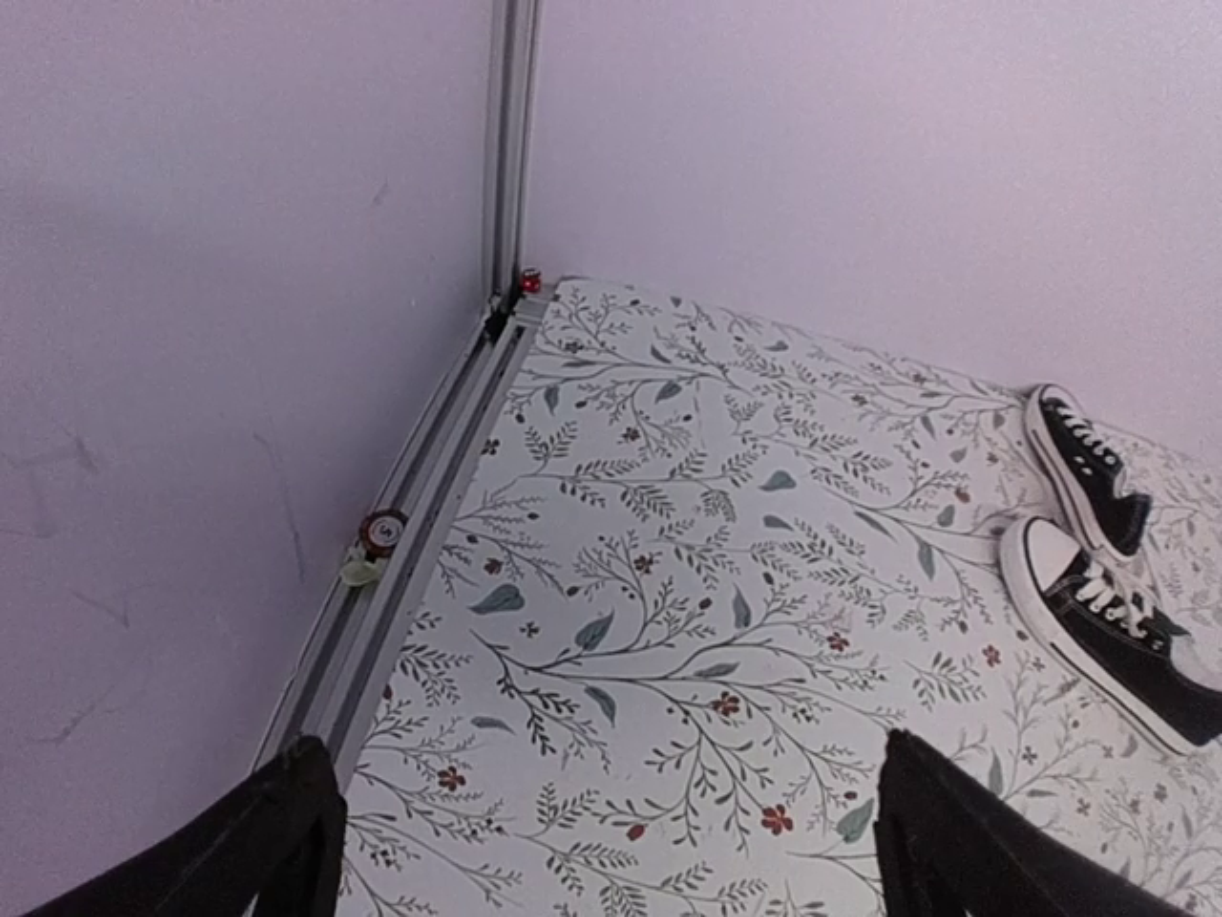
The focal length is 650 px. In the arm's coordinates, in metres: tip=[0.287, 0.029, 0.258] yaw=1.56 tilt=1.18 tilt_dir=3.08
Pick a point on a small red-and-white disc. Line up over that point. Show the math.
Small red-and-white disc: at (384, 528)
Going straight down, the gripper lands at: (540, 881)
Gap right in the picture ~ -0.120 m
Gap up in the picture ~ 0.225 m
Picture right, in the arm's axes = (cos(yaw), sin(yaw)) = (cos(1.56), sin(1.56)) = (0.011, 1.000)
Picture up, in the arm's axes = (-sin(yaw), cos(yaw)) = (-1.000, 0.011)
Move = gap right * picture right + gap up * picture up = -0.120 * (0.011, 1.000) + 0.225 * (-1.000, 0.011) = (-0.226, -0.118) m
Goal = tip + move = (0.287, 0.029) + (-0.226, -0.118) = (0.061, -0.089) m
Distance to move = sqrt((-0.226)**2 + (-0.118)**2) = 0.255 m
Already lined up (within 0.02 m)? 0.255 >= 0.02, so no
